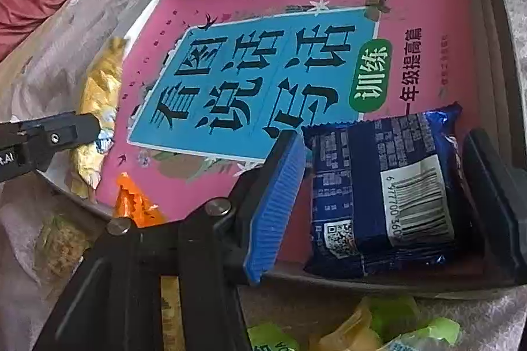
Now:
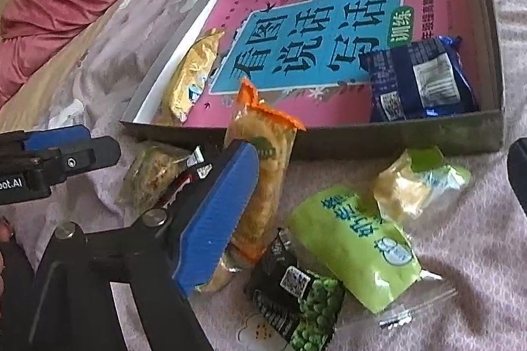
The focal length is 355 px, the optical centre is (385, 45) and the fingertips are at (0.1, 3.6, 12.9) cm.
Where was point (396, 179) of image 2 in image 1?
out of view
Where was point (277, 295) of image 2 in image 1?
out of view
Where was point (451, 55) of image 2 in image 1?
[443, 149]
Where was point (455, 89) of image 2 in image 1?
[446, 223]
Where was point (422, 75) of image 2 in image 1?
[395, 194]
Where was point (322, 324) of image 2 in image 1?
out of view
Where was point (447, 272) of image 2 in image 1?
out of view
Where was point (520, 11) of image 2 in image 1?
out of view
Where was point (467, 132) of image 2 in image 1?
[456, 295]
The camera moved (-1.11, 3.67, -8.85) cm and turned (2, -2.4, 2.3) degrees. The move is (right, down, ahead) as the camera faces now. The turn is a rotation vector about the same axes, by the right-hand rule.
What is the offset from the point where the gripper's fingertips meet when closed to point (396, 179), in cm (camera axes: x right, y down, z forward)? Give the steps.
Same point in image 1: out of view, so can't triangulate
Estimated depth ~ 16.6 cm
Right of the camera ~ 0.6 cm
Down from the camera ~ 6.6 cm
From the fingertips = (right, down, depth) - fingertips = (0.6, 6.6, 16.6) - (0.1, 3.6, 12.9) = (0.5, 3.0, 3.7) cm
Between the fingers? no
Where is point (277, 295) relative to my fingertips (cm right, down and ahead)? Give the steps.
Same point in image 1: out of view, so can't triangulate
Estimated depth ~ 13.4 cm
Right of the camera ~ -5.2 cm
Down from the camera ~ 12.0 cm
From the fingertips = (right, down, depth) - fingertips = (-5.2, 12.0, 13.4) - (0.1, 3.6, 12.9) = (-5.3, 8.4, 0.5) cm
Between the fingers? no
